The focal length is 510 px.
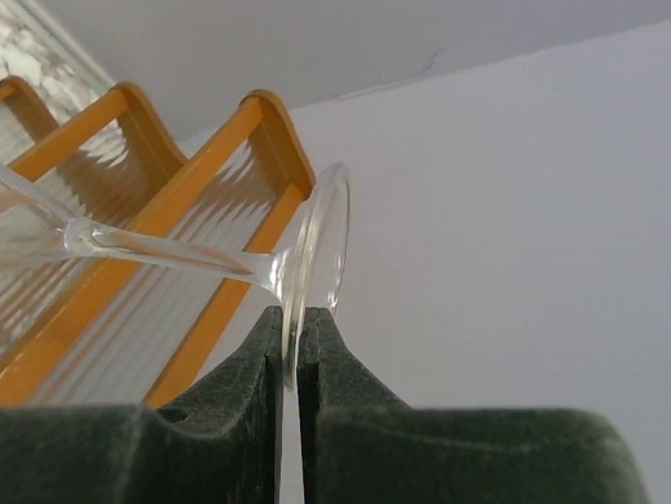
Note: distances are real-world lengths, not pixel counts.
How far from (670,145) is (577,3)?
0.538ft

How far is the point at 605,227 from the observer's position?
0.392 metres

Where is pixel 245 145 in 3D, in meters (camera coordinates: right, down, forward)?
(-0.076, -0.090, 0.424)

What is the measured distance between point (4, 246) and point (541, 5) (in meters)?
0.493

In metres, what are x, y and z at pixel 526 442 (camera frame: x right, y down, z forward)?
(0.012, 0.012, 0.033)

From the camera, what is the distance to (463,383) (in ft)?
1.243

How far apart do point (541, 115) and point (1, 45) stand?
555mm

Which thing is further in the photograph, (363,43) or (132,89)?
(363,43)

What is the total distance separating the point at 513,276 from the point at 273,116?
0.773 ft

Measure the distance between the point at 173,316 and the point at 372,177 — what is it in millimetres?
275

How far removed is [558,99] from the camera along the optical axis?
47.6cm

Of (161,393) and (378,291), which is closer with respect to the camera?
(161,393)

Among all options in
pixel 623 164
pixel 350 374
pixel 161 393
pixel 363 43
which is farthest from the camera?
pixel 363 43

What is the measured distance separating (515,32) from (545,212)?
0.201 meters

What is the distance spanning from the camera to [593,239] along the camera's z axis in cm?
39.2

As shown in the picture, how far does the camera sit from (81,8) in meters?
0.565

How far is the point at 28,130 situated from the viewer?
1.746ft

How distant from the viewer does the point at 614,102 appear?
0.447m

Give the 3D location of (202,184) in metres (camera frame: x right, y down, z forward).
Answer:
(-0.095, -0.048, 0.358)

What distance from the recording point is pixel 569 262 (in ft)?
1.281

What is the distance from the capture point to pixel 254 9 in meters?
0.533

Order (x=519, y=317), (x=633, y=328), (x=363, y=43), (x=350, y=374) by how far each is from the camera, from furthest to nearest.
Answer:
1. (x=363, y=43)
2. (x=519, y=317)
3. (x=633, y=328)
4. (x=350, y=374)
